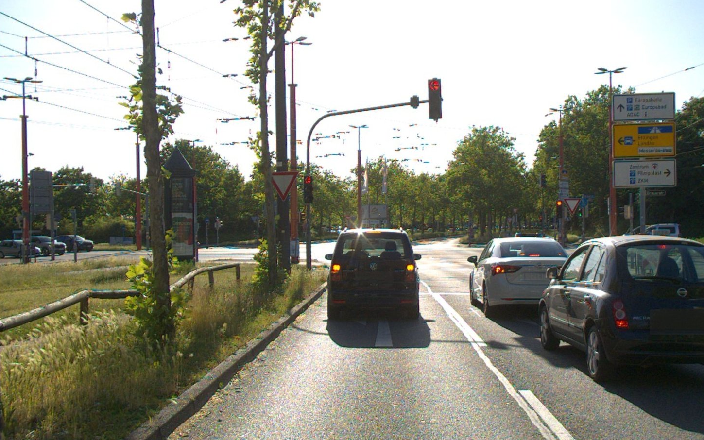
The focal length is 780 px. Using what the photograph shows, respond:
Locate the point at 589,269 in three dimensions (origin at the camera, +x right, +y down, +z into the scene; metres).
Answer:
(2.87, 0.57, 9.37)

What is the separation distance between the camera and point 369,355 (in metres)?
10.1

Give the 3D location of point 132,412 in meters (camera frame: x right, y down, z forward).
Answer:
(-1.69, 1.42, 6.13)

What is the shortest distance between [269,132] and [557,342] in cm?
1004

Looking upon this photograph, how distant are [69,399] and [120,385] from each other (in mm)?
1278

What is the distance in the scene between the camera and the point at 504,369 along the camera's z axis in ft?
29.3

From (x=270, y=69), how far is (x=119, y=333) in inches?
444

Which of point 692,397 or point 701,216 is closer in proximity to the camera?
point 692,397

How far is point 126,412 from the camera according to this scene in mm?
6081

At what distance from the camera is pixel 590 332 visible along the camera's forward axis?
8654 millimetres

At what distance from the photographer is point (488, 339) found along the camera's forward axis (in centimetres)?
1152

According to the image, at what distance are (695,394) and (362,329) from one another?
6.48 m

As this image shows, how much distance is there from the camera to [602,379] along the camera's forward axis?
27.0ft

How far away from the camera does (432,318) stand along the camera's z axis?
14541mm

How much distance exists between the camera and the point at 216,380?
7.59 m

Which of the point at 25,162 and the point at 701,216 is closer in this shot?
the point at 25,162

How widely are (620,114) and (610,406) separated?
22.9m

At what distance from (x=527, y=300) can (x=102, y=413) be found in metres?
9.44

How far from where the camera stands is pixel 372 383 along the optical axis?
319 inches

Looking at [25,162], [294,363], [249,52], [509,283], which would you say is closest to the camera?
[294,363]

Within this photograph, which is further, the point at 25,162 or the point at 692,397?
the point at 25,162

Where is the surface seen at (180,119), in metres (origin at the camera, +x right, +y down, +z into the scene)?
(-2.14, -1.20, 9.93)

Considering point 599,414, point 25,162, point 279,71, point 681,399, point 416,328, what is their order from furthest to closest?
1. point 25,162
2. point 279,71
3. point 416,328
4. point 681,399
5. point 599,414
